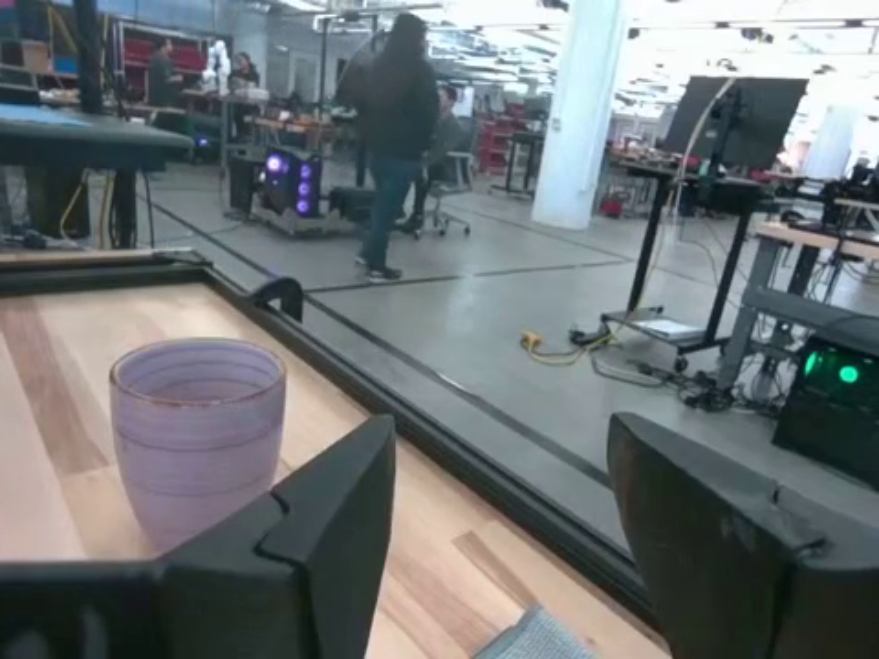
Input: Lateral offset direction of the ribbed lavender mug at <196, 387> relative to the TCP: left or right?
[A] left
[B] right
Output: [A] left
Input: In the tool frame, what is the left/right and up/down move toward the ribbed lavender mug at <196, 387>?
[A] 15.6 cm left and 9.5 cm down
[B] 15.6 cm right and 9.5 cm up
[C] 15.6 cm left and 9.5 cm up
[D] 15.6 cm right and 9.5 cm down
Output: [A] 15.6 cm left and 9.5 cm down
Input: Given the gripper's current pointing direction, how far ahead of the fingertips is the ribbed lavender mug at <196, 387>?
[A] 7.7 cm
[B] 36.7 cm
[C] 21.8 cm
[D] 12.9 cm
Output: [C] 21.8 cm
